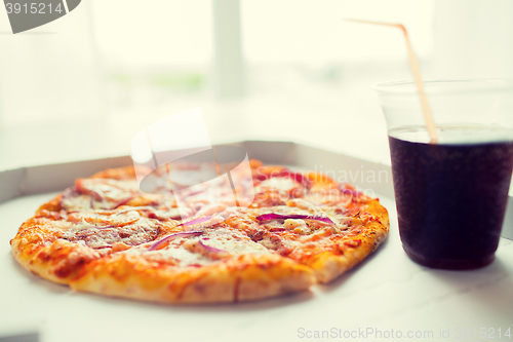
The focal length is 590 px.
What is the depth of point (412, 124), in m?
0.383
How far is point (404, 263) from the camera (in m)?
0.414
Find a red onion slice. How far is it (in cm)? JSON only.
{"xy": [291, 217], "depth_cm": 47.8}
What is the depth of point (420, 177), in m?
0.371
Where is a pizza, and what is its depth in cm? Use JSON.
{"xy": [201, 234], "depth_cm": 44.8}
